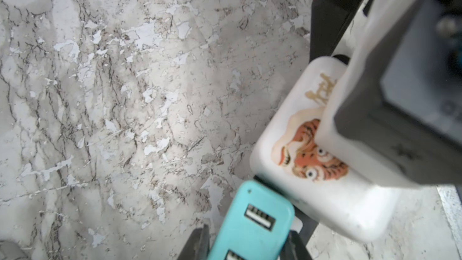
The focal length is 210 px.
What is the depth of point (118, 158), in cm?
17.9
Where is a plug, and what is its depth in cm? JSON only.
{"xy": [254, 229], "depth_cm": 8.2}
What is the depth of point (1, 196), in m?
0.18
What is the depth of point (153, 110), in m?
0.18
